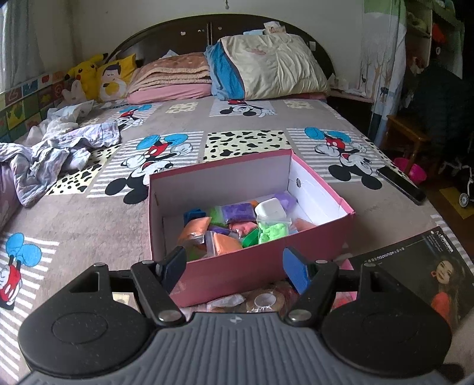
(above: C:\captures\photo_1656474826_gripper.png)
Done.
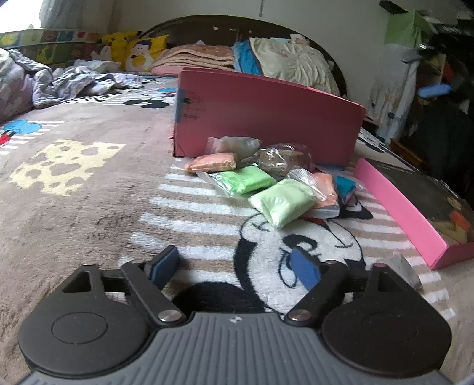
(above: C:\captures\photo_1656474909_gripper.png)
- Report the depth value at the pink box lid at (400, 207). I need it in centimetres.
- About 20.8 cm
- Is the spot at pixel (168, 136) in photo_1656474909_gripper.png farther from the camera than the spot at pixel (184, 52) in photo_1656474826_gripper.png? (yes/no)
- No
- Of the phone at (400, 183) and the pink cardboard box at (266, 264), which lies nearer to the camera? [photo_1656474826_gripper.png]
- The pink cardboard box
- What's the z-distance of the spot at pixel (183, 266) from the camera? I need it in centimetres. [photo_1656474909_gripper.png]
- About 13.4 cm
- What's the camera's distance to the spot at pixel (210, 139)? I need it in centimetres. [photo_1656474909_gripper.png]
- About 23.8 cm
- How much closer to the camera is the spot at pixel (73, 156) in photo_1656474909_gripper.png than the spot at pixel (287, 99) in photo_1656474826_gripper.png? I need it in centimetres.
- 85.4 cm
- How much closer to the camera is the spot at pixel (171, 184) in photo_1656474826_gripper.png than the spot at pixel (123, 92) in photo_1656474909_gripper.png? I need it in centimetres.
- 23.0 cm
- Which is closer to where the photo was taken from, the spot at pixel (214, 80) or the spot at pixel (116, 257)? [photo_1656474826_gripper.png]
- The spot at pixel (116, 257)
